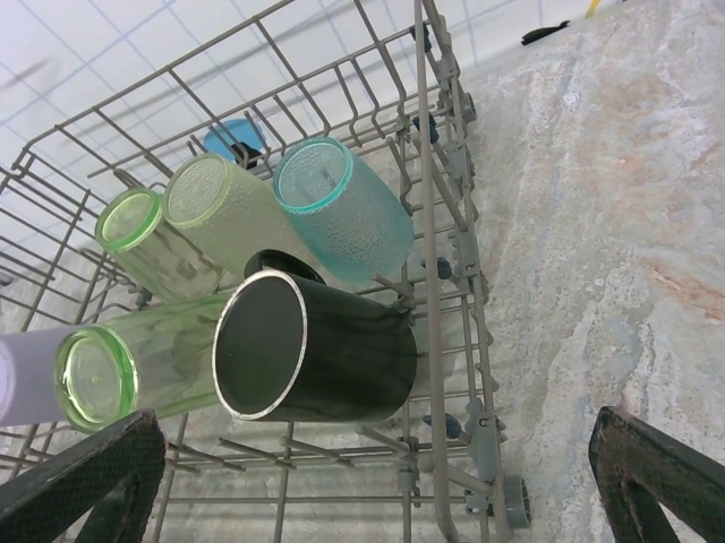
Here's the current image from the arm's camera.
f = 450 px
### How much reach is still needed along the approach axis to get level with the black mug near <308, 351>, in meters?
0.104 m.

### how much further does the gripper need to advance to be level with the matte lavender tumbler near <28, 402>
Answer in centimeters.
15.1 cm.

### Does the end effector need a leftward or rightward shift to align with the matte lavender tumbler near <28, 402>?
Left.

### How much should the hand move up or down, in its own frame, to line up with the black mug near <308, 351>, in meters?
0.054 m down.

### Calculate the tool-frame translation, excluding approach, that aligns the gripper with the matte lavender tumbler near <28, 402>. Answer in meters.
0.229 m to the left, 0.132 m down.

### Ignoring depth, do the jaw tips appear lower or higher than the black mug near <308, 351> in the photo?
Lower.

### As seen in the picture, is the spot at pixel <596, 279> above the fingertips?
Yes.

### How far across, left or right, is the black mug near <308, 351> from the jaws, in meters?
0.031 m to the left.

